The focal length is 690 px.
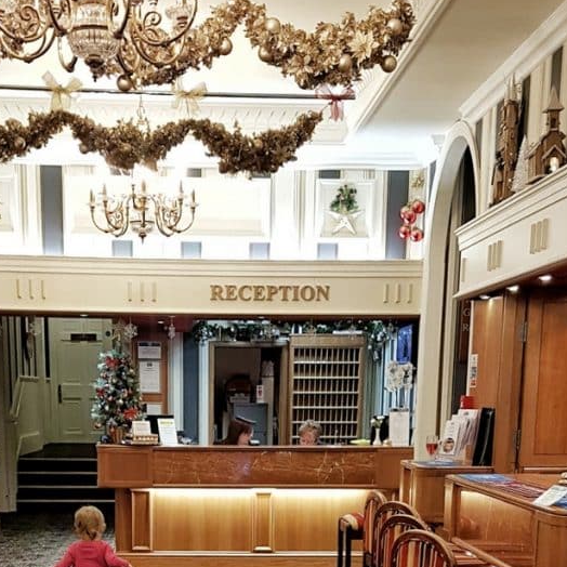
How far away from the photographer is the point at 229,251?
720cm

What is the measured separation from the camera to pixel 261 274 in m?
7.10

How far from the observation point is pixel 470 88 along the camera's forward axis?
546 centimetres

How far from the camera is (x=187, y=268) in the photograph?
7.03m

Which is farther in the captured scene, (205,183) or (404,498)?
(205,183)

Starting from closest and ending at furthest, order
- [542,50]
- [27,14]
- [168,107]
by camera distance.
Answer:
1. [27,14]
2. [542,50]
3. [168,107]

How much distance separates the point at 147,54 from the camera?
9.96 ft

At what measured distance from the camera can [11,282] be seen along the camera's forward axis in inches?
266

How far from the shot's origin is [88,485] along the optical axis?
32.0 ft

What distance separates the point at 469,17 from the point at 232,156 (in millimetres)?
1583

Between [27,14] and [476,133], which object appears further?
[476,133]

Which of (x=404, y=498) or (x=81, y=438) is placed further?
(x=81, y=438)

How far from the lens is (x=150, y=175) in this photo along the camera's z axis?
21.6 feet

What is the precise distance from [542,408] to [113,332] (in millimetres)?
5900

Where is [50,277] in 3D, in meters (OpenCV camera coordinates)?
(-2.34, -0.06, 6.83)

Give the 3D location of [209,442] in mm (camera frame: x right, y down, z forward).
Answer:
(-1069, 2281, 9693)

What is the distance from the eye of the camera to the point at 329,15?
5454mm

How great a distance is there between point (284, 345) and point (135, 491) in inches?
167

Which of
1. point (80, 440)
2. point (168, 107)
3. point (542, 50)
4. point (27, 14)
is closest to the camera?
point (27, 14)

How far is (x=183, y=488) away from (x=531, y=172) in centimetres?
385

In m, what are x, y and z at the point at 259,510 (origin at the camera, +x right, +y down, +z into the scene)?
(-0.23, 2.12, 6.24)

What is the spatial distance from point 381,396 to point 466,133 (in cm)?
494

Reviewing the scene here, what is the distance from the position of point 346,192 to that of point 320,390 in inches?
147
